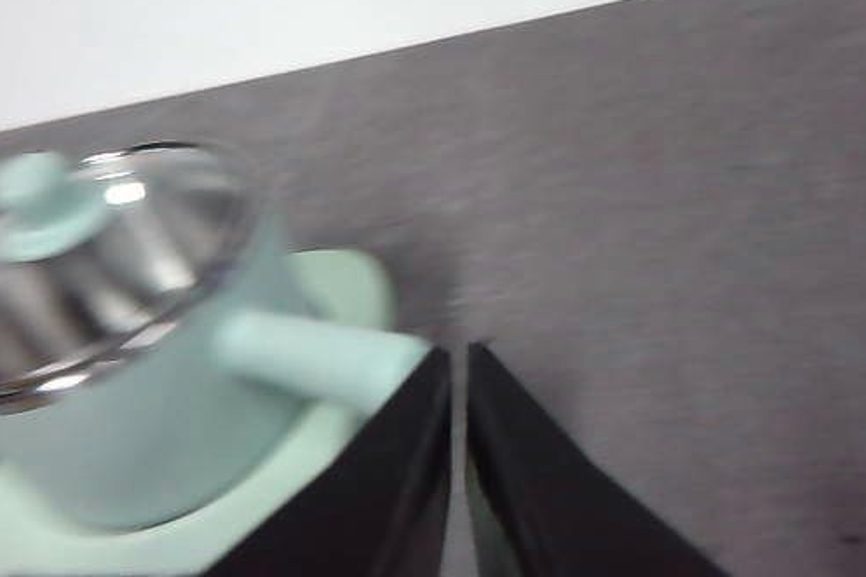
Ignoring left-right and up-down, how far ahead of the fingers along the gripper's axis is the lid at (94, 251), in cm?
Approx. 18.6 centimeters.
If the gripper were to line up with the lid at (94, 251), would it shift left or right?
Left.
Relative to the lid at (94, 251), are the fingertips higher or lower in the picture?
Lower.
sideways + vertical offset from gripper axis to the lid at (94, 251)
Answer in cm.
14.7 centimeters left, 7.0 centimeters down.
